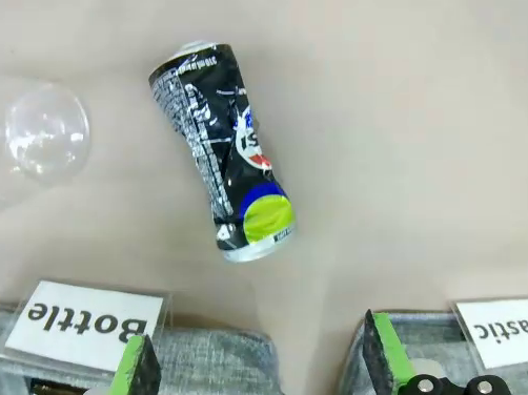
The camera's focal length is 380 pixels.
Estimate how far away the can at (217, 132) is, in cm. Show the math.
Physical size ≈ 13.1 cm
Opposite edges: (182, 48), (269, 253)
Size in pixels = sqrt((269 - 182)^2 + (253 - 48)^2) = 223 px
Depth = focal length * physical size / size in pixels = 380 * 13.1 / 223 = 22.3 cm
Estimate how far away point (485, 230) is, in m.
0.28
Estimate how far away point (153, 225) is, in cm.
28.3
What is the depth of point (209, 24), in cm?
24.1
